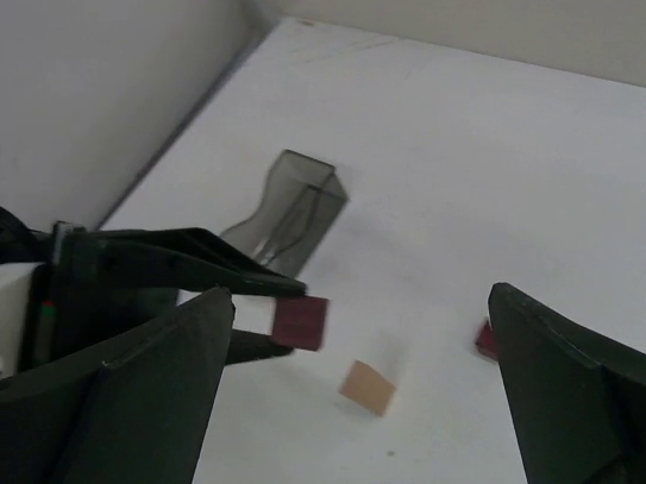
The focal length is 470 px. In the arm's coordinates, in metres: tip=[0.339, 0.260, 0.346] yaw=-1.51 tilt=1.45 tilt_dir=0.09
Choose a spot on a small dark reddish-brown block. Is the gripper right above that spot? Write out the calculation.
Small dark reddish-brown block: at (299, 316)
Spot straight below the gripper: (479, 445)
Gap right in the picture ≈ -0.072 m
Gap up in the picture ≈ 0.042 m
Picture right, in the arm's axes = (cos(yaw), sin(yaw)) = (cos(-1.51), sin(-1.51)) = (0.061, -0.998)
Picture up, in the arm's axes = (-sin(yaw), cos(yaw)) = (0.998, 0.061)
Move = gap right × picture right + gap up × picture up = -0.072 × (0.061, -0.998) + 0.042 × (0.998, 0.061) = (0.038, 0.074) m
Target = tip + move = (0.339, 0.260) + (0.038, 0.074) = (0.377, 0.334) m
Length of the move = √(0.038² + 0.074²) = 0.083 m
Lined up (within 0.02 m)? 0.083 ≥ 0.02, so no
